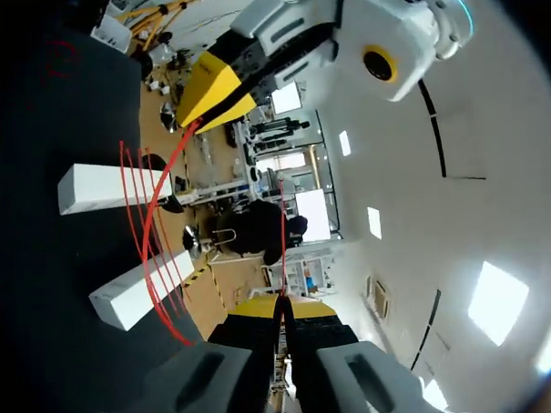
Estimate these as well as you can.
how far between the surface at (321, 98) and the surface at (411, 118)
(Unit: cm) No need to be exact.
That's roughly 362 centimeters.

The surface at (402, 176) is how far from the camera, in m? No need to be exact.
Somewhere near 2.18 meters.

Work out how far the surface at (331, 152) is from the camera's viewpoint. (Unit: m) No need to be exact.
It's 5.14 meters away.

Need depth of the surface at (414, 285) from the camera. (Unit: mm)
It's roughly 2017 millimeters from the lens.

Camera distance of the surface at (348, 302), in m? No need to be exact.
Maybe 4.65 meters.

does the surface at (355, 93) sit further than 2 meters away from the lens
Yes

